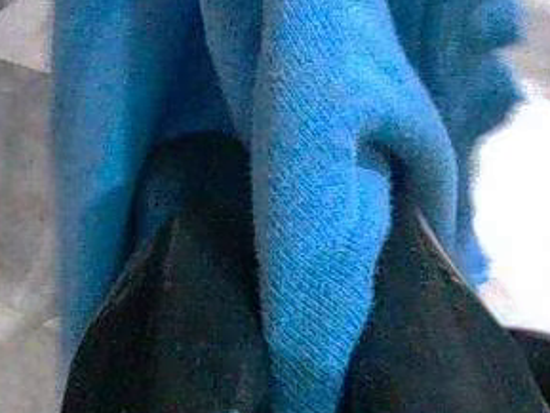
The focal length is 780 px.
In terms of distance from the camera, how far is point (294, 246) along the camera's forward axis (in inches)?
2.48

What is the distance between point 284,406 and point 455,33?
0.222ft

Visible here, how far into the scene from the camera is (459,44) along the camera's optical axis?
0.114 meters

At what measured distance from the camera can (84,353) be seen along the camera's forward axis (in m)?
0.066

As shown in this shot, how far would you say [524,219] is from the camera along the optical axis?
869 millimetres

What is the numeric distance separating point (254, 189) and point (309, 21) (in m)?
0.016

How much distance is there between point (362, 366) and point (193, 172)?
3.1cm

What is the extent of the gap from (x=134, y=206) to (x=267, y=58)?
3.3cm

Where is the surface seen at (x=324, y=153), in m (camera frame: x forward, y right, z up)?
(0.064, 0.004, 0.004)

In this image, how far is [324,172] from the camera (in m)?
0.064

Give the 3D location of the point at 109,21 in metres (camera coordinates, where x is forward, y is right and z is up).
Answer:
(0.099, -0.022, 0.024)

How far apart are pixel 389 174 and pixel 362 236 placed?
0.40 inches

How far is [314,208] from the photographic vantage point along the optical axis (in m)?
0.063

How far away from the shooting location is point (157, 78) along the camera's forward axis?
0.098 metres

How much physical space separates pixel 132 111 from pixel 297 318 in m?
0.045

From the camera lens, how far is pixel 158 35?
0.098 metres

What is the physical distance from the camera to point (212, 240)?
7.0cm

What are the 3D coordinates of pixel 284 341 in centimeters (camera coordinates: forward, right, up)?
(6.2, 0.1, -1.1)
